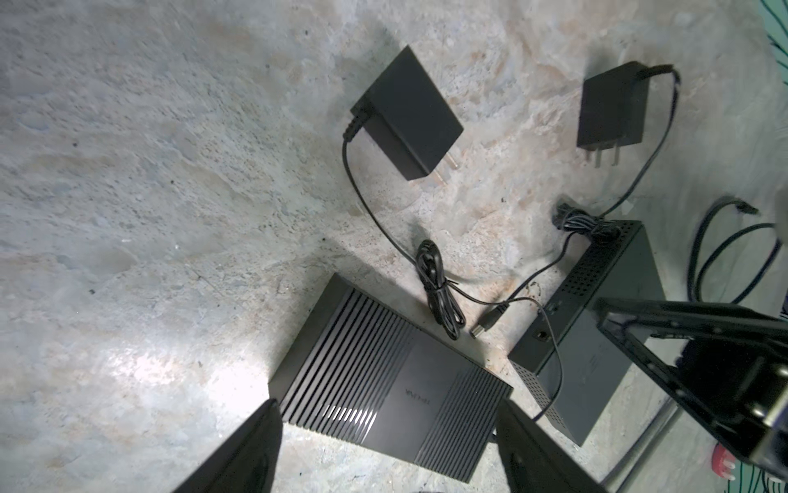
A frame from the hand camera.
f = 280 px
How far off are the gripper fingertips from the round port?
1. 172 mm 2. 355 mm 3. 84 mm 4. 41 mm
1
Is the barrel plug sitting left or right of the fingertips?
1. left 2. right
2
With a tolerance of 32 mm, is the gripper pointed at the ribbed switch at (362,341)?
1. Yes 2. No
1
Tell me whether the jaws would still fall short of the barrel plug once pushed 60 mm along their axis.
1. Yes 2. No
1
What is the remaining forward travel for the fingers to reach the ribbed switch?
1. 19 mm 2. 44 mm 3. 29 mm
2
